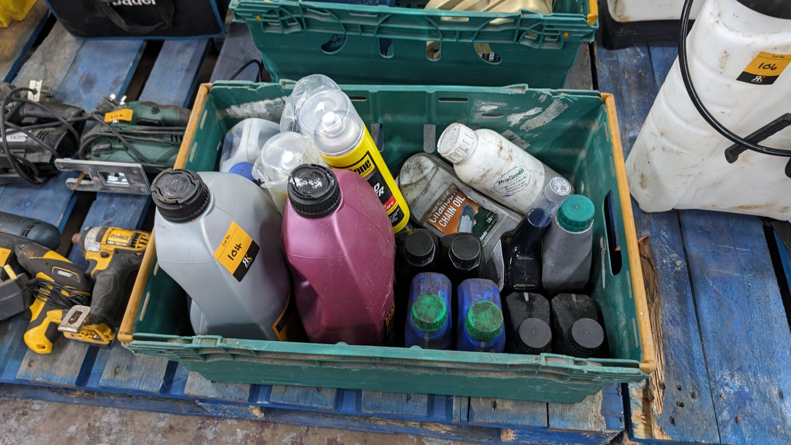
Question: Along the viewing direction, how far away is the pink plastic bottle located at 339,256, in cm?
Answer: Somewhere near 62.9 centimeters.

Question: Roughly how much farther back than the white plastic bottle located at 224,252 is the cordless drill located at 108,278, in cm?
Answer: 24.2 centimeters.

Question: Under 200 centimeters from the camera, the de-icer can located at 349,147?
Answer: Yep.

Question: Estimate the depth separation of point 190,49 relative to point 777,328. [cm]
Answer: It's 29.2 centimeters deeper.

